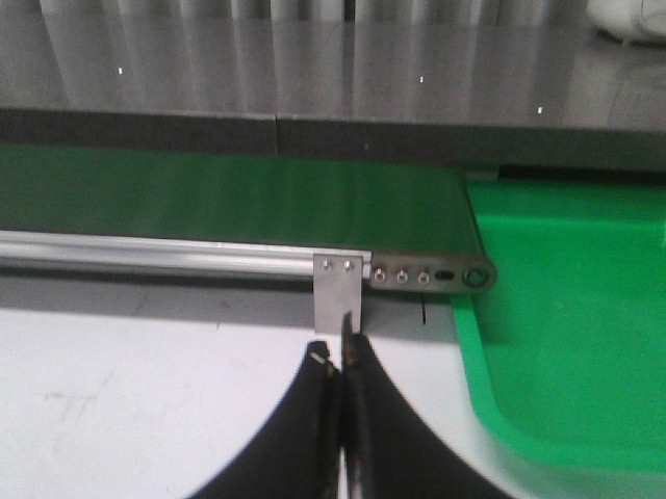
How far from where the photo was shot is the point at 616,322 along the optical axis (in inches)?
15.07

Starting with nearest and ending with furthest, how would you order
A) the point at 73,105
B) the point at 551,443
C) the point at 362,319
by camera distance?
1. the point at 551,443
2. the point at 362,319
3. the point at 73,105

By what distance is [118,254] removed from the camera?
35.7 cm

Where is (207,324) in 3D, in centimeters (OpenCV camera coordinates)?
(-9.1, 6.5, 38.4)

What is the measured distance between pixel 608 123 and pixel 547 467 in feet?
1.179

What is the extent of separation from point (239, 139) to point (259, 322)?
216mm

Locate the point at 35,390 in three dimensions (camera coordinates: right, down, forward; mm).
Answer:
(-187, 97, 329)

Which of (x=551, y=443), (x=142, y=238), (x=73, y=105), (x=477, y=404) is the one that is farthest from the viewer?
(x=73, y=105)

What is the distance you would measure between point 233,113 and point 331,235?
22.3cm

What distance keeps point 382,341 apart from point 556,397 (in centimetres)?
11.6

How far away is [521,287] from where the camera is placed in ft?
1.391

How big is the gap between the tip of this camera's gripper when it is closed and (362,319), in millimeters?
273

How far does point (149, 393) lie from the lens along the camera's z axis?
1.075ft

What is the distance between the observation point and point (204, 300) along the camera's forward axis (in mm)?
408

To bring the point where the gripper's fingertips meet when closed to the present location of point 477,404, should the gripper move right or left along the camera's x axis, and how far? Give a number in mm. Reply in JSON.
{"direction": "right", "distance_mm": 78}

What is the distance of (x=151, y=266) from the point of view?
0.362 metres

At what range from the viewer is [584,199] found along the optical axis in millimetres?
513

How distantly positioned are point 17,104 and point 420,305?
0.461 meters

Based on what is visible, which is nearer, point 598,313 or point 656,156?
point 598,313

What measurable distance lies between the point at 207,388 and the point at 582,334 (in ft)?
0.871

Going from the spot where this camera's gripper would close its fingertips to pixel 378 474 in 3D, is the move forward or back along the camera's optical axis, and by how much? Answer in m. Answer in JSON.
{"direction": "back", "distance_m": 0.051}

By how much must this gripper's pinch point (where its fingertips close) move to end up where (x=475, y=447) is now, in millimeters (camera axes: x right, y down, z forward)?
(80, 88, 177)

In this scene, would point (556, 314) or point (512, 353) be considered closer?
point (512, 353)

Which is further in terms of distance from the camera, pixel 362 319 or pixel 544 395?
pixel 362 319

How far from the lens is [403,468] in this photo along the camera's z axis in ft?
0.221

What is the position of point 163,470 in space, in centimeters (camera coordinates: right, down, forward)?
(-9.0, 12.7, 28.2)

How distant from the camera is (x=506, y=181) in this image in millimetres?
526
